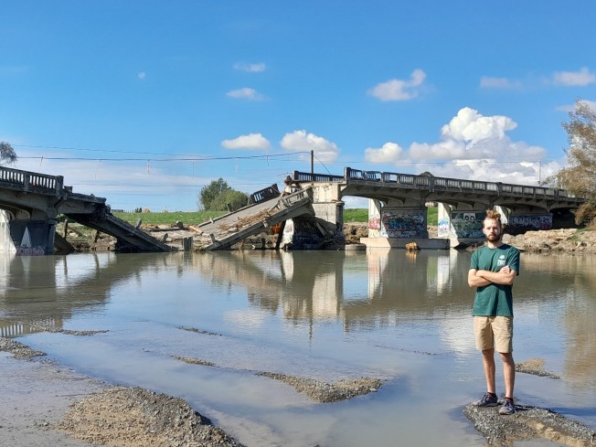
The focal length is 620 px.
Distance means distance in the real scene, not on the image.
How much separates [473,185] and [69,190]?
38.5 metres

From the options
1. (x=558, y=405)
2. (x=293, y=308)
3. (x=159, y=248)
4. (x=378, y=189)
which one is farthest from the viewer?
(x=378, y=189)

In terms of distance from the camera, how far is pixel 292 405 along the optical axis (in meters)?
6.28

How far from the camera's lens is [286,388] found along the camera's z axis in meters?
6.97

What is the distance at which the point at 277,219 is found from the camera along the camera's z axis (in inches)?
1807

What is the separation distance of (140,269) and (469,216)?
43.2 m

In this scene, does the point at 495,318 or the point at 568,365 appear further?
the point at 568,365

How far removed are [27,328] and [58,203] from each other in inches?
1118

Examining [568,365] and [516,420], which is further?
[568,365]

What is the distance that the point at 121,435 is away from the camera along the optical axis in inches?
209

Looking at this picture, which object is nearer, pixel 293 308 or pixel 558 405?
pixel 558 405

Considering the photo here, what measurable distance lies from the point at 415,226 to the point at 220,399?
5212 cm

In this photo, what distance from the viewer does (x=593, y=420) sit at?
224 inches

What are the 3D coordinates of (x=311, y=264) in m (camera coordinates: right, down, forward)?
(0.68, 2.10, 31.33)

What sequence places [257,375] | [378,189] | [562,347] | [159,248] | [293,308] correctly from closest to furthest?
[257,375]
[562,347]
[293,308]
[159,248]
[378,189]

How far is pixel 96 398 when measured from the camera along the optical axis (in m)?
6.44

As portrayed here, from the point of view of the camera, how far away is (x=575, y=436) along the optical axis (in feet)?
17.0

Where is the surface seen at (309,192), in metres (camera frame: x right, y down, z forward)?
(0.94, -2.51, 49.85)

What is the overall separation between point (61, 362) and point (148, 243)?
34.5 m

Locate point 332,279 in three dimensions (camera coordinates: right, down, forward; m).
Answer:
(1.26, 2.05, 22.54)

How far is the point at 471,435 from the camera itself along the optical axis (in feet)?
17.5

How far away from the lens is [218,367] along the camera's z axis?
8104mm

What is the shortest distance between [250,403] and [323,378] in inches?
51.4
